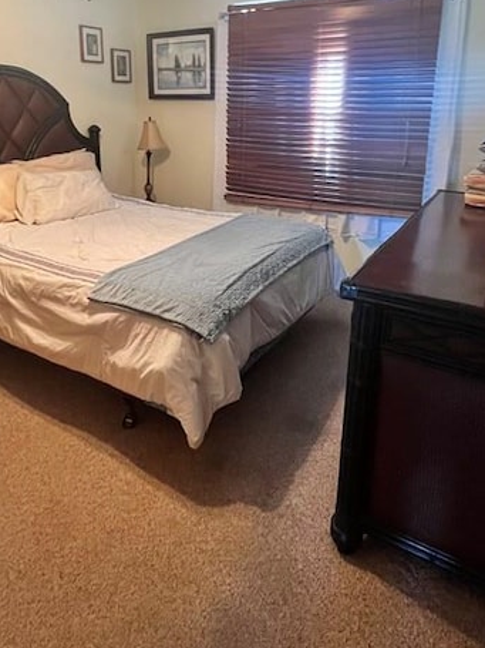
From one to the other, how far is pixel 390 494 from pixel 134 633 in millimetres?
810

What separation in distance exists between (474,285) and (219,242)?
1.41 meters

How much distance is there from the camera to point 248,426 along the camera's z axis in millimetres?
2316

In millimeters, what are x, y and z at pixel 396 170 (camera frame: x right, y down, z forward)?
(993, -1014, 3113)

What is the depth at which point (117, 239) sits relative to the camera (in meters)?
2.62

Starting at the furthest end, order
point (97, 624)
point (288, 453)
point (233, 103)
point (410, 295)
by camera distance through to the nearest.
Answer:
point (233, 103) → point (288, 453) → point (97, 624) → point (410, 295)

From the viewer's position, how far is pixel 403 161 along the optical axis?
307cm

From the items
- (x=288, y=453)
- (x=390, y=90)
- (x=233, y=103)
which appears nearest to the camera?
(x=288, y=453)

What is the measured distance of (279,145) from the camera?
3461 mm

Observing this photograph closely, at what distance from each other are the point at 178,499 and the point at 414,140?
2444 mm

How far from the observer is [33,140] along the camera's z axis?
3253 millimetres

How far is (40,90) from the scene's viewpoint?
3.19 metres

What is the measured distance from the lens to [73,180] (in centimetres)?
308

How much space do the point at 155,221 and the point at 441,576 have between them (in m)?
2.16

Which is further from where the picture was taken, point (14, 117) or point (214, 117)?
point (214, 117)

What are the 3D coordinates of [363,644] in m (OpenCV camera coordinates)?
(0.31, 0.81, 1.56)

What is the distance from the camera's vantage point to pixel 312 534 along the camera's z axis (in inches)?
72.9

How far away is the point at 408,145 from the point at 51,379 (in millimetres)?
2514

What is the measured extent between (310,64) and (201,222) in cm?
136

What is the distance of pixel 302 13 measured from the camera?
118 inches

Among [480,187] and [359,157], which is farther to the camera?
[359,157]

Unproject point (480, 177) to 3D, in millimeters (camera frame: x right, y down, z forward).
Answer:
(1073, -682, 2216)

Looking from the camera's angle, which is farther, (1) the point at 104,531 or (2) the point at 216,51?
(2) the point at 216,51
